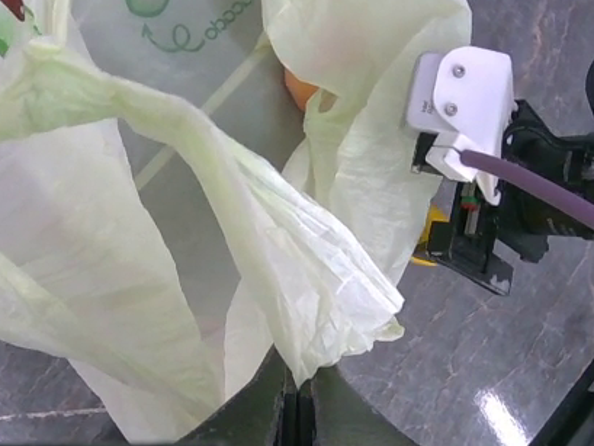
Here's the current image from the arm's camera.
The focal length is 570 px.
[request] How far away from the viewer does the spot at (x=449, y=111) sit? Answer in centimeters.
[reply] 25.8
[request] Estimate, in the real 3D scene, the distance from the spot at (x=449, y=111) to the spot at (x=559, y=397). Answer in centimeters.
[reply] 40.8
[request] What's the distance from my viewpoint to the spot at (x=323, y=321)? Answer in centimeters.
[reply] 12.2
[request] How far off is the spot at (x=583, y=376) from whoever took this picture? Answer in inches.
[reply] 22.2
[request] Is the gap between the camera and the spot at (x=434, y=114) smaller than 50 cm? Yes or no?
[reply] yes
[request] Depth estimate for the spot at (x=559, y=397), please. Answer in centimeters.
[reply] 54.2
